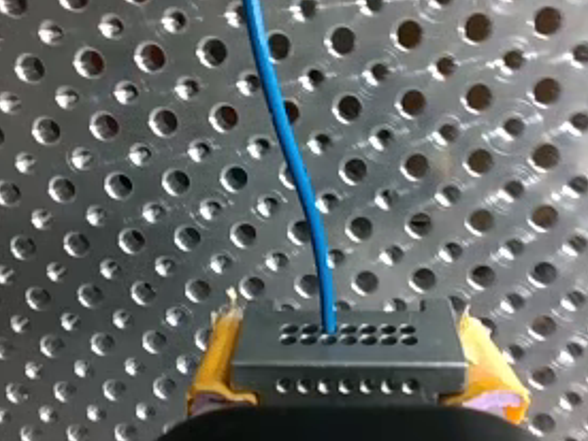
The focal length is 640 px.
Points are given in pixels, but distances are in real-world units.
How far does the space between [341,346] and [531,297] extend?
0.126 meters

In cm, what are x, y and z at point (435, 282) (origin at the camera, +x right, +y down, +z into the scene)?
(4.9, 2.1, 21.9)

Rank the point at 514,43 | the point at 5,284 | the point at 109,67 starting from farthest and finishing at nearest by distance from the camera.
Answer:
the point at 5,284, the point at 109,67, the point at 514,43

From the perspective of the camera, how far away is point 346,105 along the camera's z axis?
0.678 feet

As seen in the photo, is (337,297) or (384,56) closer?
(384,56)

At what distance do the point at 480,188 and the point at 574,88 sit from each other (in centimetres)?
4.1

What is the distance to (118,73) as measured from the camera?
0.689ft

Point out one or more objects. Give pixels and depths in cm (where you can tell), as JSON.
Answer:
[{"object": "blue cable", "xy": [297, 165]}, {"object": "small grey connector", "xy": [344, 341], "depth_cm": 11.4}]

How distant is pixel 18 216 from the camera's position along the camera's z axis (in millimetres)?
232

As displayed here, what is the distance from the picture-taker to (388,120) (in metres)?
0.202

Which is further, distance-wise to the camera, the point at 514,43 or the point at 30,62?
the point at 30,62

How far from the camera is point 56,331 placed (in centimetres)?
24.6

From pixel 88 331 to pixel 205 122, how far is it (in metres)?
0.093

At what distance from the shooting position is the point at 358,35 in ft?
0.640

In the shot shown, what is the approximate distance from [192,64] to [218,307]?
85 mm

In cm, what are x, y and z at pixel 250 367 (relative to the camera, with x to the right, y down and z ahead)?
(-0.7, 2.5, 11.0)

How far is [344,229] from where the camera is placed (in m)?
0.216

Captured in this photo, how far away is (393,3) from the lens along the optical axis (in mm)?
191
